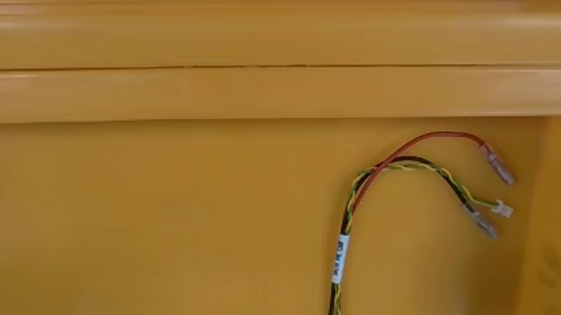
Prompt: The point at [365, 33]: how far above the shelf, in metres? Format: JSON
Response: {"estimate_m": 0.063}

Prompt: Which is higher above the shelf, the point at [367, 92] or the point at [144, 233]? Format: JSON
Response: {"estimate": "point at [367, 92]"}

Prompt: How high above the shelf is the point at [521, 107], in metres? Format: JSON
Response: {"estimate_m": 0.064}

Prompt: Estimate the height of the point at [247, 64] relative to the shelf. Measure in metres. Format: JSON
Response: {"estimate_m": 0.063}

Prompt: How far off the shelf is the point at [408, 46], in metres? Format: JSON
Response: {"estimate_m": 0.064}

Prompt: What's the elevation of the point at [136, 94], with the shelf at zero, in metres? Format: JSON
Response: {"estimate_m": 0.063}

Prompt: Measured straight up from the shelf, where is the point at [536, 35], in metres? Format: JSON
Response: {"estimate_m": 0.064}

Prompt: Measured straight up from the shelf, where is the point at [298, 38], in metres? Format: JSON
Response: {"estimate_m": 0.063}

